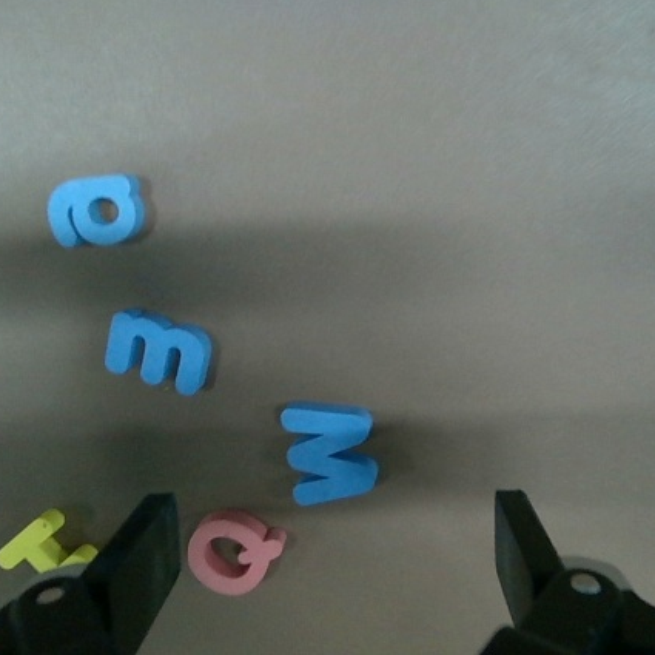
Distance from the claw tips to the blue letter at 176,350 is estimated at 9 centimetres.
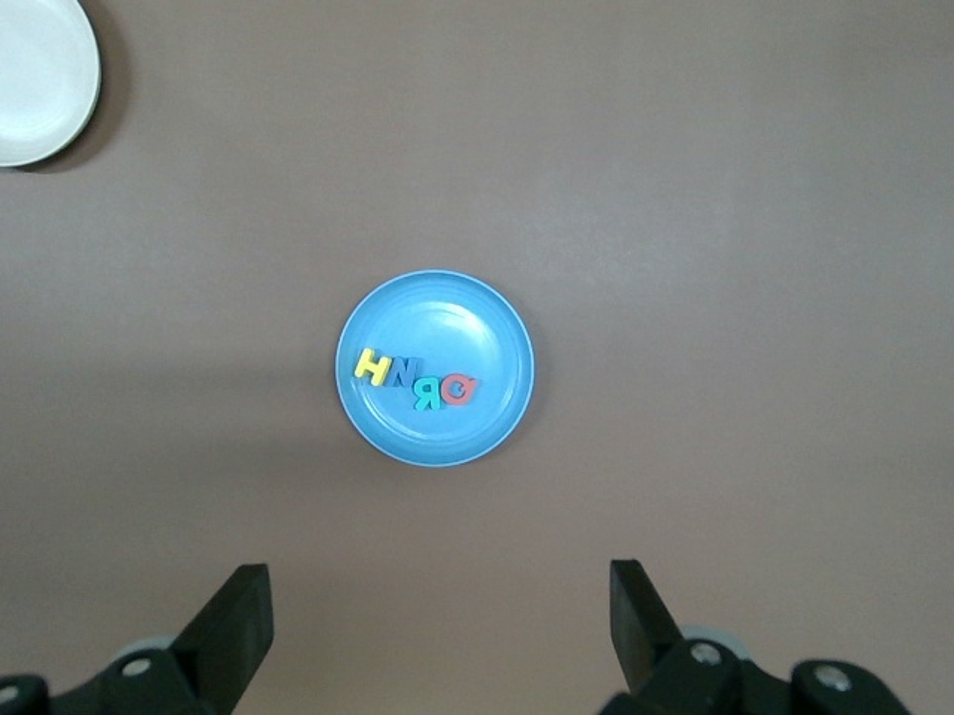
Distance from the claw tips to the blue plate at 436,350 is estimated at 44 centimetres.
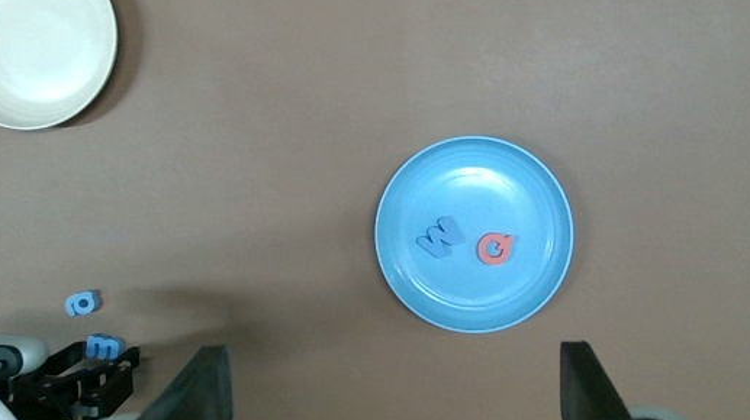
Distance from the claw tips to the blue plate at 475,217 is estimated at 42 centimetres.
